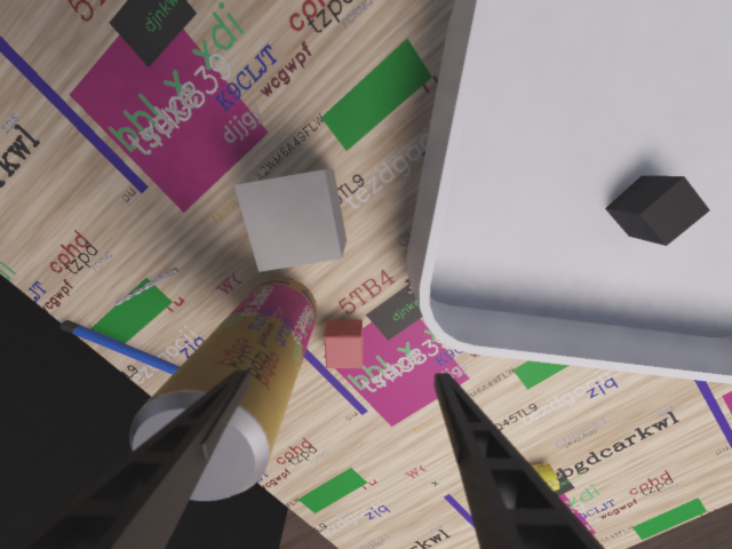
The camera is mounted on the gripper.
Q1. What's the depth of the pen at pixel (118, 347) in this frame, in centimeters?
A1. It's 24.7 cm away.

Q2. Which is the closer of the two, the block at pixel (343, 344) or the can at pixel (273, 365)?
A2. The can is closer to the camera.

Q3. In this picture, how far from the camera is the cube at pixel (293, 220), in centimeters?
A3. It's roughly 17.2 cm from the lens.

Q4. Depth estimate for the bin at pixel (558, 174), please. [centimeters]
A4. Depth: 20.8 cm.

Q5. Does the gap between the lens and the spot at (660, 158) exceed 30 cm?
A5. no

